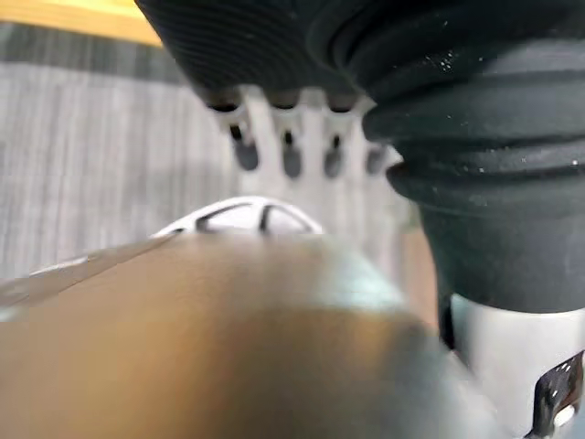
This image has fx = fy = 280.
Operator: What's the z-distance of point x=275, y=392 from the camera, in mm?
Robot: 77 millimeters.
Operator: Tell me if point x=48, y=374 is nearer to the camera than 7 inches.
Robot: Yes.
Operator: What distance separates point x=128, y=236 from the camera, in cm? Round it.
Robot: 49 centimeters.
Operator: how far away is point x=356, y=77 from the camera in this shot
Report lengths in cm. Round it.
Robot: 7 centimeters.
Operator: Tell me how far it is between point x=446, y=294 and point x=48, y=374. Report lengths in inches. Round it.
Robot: 5 inches.
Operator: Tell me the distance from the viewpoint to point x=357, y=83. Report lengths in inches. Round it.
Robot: 3 inches.
